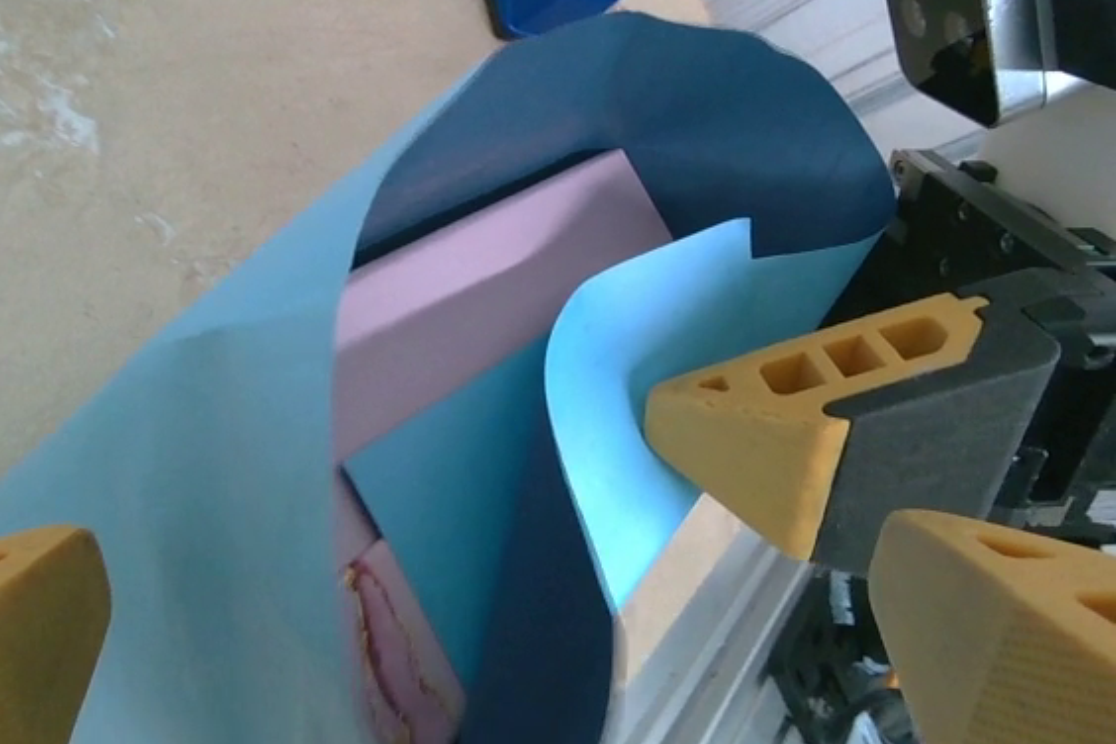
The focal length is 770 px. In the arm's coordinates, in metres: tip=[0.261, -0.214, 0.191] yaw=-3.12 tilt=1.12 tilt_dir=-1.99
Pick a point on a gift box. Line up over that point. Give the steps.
Gift box: at (378, 503)
Going straight down, the gripper lands at: (54, 618)
Error right in the picture ≈ 0.020 m
Error up in the picture ≈ 0.016 m
Picture right, in the arm's axes = (cos(yaw), sin(yaw)) = (cos(-3.12), sin(-3.12)) = (-1.000, -0.022)
Picture up, in the arm's axes = (-sin(yaw), cos(yaw)) = (0.022, -1.000)
Move = error right · picture right + error up · picture up = 0.020 · (-1.000, -0.022) + 0.016 · (0.022, -1.000) = (-0.020, -0.016) m
New position = tip + move = (0.261, -0.214) + (-0.020, -0.016) = (0.241, -0.230) m
Distance to move = √((-0.020)² + (-0.016)²) = 0.026 m
Lined up before the move (within 0.02 m)? 0.026 ≥ 0.02, so no
